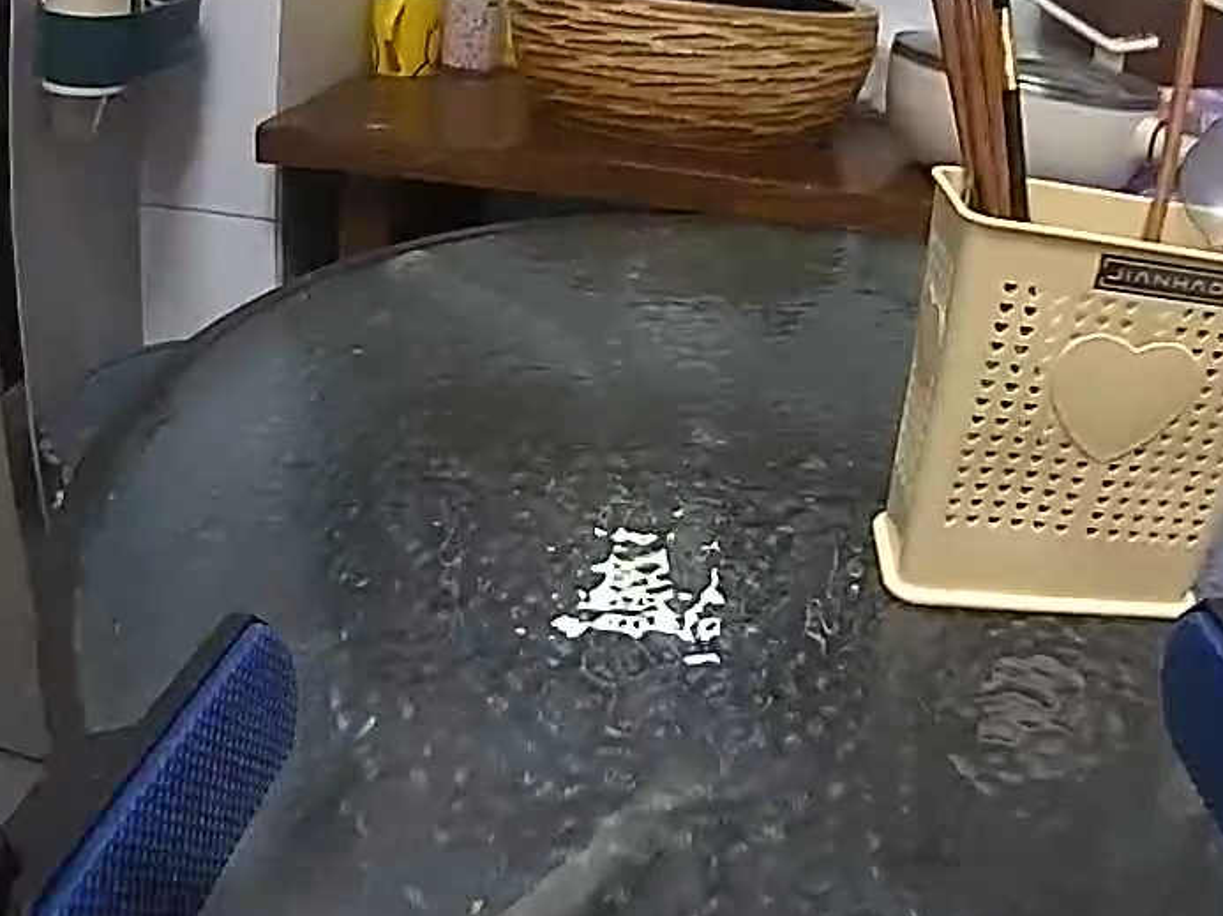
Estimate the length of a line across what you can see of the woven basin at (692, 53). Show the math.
True span: about 34.9 cm
Edges: (512, 37), (866, 84)
Span in pixels = sqrt((866 - 512)^2 + (84 - 37)^2) = 357 px
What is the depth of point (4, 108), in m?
0.735
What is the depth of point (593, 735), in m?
0.315
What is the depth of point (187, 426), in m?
0.441
